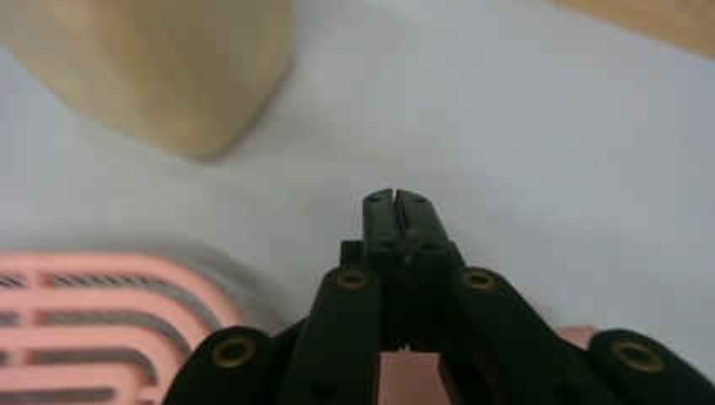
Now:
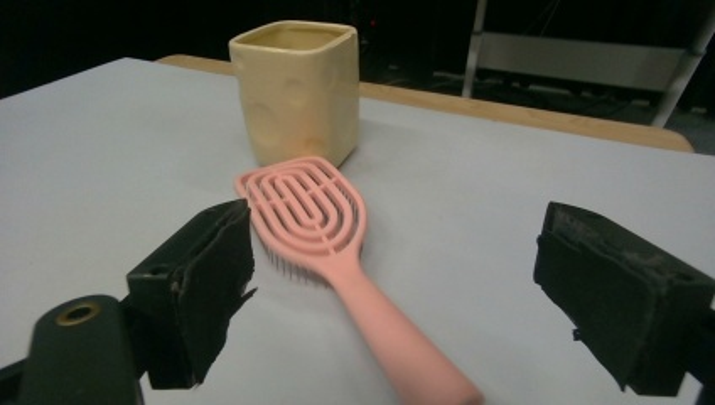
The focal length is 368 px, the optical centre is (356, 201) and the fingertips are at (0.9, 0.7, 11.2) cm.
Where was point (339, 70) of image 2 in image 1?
out of view
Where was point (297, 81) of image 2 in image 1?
out of view
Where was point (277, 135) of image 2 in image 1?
[74, 74]
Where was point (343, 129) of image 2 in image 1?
[247, 40]
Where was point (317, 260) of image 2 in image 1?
out of view
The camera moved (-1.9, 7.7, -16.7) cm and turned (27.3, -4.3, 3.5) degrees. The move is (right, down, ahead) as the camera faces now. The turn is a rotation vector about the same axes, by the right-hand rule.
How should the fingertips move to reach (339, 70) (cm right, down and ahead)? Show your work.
In image 1: out of view, so can't triangulate
Estimated depth ≈ 28.0 cm
Right of the camera = (x − centre x) × depth / focal length = (339 − 356) × 28.0 / 368 = -1.3 cm
Down from the camera = (y − centre y) × depth / focal length = (70 − 201) × 28.0 / 368 = -10.0 cm
From the fingertips = (right, down, depth) − fingertips = (-1.3, -10.0, 28.0) − (0.9, 0.7, 11.2) = (-2.2, -10.7, 16.8) cm
Is that point where the fingertips would close? no
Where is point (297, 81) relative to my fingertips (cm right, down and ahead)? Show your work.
In image 1: out of view, so can't triangulate
Estimated depth ≈ 26.2 cm
Right of the camera = (x − centre x) × depth / focal length = (297 − 356) × 26.2 / 368 = -4.2 cm
Down from the camera = (y − centre y) × depth / focal length = (81 − 201) × 26.2 / 368 = -8.5 cm
From the fingertips = (right, down, depth) − fingertips = (-4.2, -8.5, 26.2) − (0.9, 0.7, 11.2) = (-5.1, -9.2, 15.0) cm
Is that point where the fingertips would close? no
